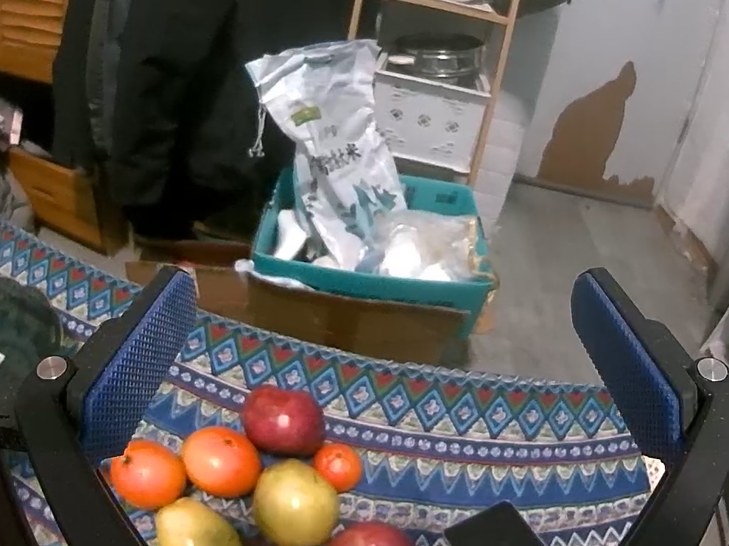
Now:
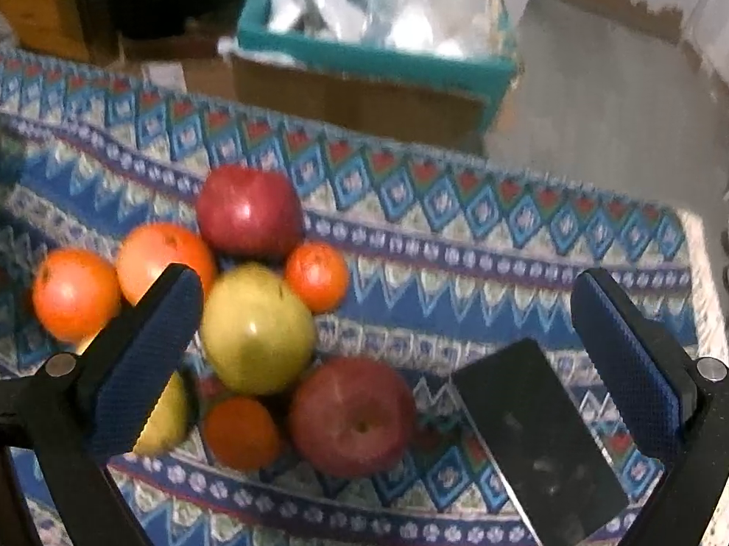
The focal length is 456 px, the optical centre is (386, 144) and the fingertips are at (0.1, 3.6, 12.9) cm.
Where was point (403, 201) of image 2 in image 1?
[401, 409]
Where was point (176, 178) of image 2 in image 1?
[218, 388]
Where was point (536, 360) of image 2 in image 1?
[511, 518]
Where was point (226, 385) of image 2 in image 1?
[272, 542]
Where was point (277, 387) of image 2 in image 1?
[313, 543]
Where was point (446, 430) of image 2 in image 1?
out of view
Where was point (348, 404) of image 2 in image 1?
out of view
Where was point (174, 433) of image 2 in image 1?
out of view
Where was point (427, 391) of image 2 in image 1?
[426, 544]
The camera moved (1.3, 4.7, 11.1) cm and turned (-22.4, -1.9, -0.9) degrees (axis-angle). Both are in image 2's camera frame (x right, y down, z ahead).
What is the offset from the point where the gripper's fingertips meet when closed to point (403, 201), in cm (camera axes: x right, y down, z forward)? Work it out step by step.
Match in image 1: (401, 409)
Lens distortion: too large to triangulate
Depth ≈ 35.3 cm
Right of the camera = (x - centre x) · depth / focal length = (403 - 386) · 35.3 / 456 = 1.3 cm
Down from the camera = (y - centre y) · depth / focal length = (201 - 144) · 35.3 / 456 = 4.4 cm
From the fingertips = (right, down, depth) - fingertips = (1.3, 4.4, 35.3) - (0.1, 3.6, 12.9) = (1.2, 0.8, 22.4) cm
Between the fingers? no
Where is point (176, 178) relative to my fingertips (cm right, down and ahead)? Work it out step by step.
Match in image 1: (218, 388)
Lens distortion: too large to triangulate
Depth ≈ 33.5 cm
Right of the camera ≈ -16.7 cm
Down from the camera ≈ 2.7 cm
From the fingertips = (right, down, depth) - fingertips = (-16.7, 2.7, 33.5) - (0.1, 3.6, 12.9) = (-16.8, -0.9, 20.6) cm
Between the fingers? no
